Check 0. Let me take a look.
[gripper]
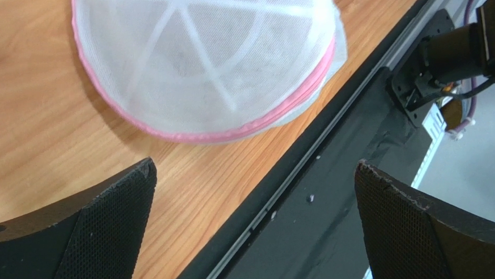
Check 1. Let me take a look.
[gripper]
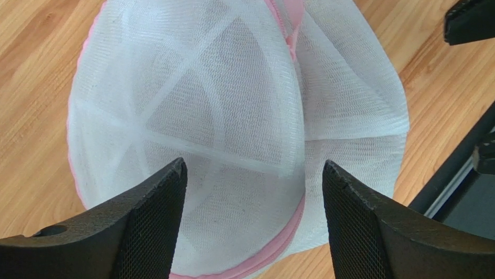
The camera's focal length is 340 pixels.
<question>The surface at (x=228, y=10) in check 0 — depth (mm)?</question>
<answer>Roughly 175 mm from the viewpoint.</answer>
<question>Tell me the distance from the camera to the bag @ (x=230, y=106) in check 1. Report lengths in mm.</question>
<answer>Roughly 144 mm from the viewpoint.</answer>
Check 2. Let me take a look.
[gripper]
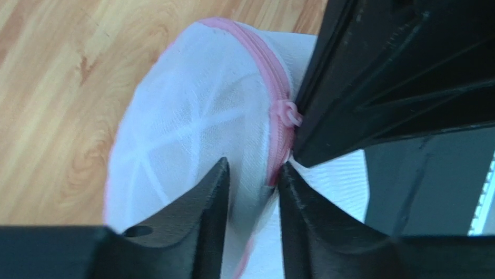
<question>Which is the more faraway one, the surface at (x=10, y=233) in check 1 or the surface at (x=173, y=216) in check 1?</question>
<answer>The surface at (x=10, y=233) in check 1 lies farther out.</answer>
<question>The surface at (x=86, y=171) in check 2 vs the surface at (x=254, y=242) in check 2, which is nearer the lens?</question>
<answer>Should be the surface at (x=254, y=242) in check 2.</answer>
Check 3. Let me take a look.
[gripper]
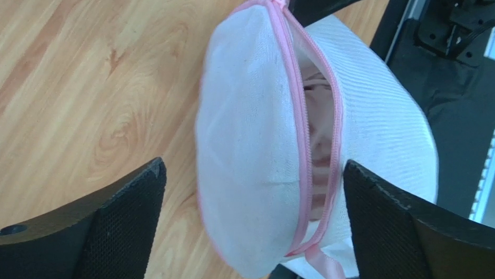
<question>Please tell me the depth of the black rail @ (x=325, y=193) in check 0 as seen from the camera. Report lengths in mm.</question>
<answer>Around 314 mm.</answer>
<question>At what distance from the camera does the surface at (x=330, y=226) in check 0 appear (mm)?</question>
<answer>Estimated at 312 mm.</answer>
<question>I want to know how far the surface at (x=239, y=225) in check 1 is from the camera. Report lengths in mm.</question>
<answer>About 154 mm.</answer>
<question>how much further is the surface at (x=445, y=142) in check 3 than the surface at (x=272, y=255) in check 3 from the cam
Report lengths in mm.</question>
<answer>Approximately 150 mm.</answer>
